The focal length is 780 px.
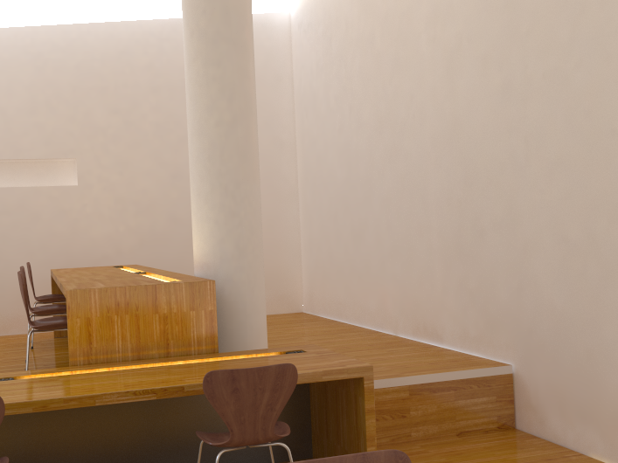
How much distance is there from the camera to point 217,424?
3.98 metres

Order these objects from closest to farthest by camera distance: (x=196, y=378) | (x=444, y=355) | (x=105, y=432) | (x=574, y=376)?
(x=196, y=378) → (x=105, y=432) → (x=574, y=376) → (x=444, y=355)

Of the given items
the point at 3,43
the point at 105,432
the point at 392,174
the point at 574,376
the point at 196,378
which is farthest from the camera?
the point at 3,43

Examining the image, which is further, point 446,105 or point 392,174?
point 392,174

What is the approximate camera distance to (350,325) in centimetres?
682

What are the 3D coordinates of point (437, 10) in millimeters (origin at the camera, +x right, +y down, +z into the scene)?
(860, -1483, 5284)

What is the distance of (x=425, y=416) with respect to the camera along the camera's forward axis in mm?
4428

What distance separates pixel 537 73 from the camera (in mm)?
4321

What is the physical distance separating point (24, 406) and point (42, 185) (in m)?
4.81

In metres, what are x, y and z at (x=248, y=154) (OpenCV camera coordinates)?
(-0.36, -0.46, 4.58)

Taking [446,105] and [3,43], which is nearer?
[446,105]

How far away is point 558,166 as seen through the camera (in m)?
4.18

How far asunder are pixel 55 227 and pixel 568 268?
4.88 metres

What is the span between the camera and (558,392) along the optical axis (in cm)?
426

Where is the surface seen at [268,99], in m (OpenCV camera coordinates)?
(-0.42, -1.36, 7.98)

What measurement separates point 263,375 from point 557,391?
1.97 meters

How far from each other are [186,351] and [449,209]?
7.08ft

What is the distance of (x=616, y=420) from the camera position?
12.6 ft

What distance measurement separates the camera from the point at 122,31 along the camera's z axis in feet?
24.6

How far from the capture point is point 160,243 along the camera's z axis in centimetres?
758

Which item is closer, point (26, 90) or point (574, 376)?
point (574, 376)

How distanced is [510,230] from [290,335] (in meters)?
2.29

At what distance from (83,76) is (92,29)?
0.47 metres
